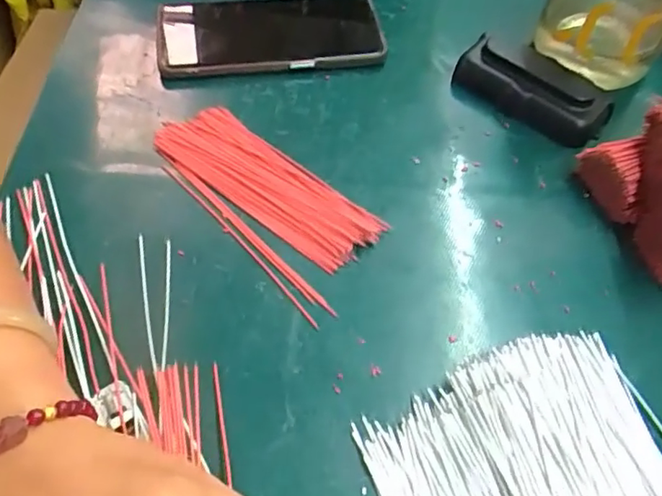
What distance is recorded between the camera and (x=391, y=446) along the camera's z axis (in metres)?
0.272

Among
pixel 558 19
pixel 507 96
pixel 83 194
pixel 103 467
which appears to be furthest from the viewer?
pixel 558 19

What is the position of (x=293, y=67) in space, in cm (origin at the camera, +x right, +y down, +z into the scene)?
(-2.6, -12.8, 40.6)

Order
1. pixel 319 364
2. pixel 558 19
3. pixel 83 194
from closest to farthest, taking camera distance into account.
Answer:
pixel 319 364 < pixel 83 194 < pixel 558 19

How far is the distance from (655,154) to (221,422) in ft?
0.925

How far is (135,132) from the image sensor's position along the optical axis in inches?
14.80

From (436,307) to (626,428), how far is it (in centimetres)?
10.8

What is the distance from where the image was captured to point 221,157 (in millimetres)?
358

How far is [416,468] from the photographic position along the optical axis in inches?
10.44

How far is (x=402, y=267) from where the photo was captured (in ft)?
1.090

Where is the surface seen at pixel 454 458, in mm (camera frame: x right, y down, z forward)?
(56, 96, 261)

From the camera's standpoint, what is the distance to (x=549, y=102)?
381mm

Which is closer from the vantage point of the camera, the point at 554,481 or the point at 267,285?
the point at 554,481

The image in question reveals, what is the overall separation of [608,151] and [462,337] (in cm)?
14.7

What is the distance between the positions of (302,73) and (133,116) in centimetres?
12.1

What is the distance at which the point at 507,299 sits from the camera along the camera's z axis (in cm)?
32.9

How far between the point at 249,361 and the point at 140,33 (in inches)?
10.81

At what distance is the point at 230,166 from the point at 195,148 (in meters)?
0.026

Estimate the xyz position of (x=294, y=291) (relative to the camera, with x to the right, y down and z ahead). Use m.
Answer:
(-0.020, 0.024, 0.316)

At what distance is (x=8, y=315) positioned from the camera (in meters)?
0.236

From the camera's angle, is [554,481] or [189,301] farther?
[189,301]

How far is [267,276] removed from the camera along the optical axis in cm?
32.0

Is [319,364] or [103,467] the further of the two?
[319,364]
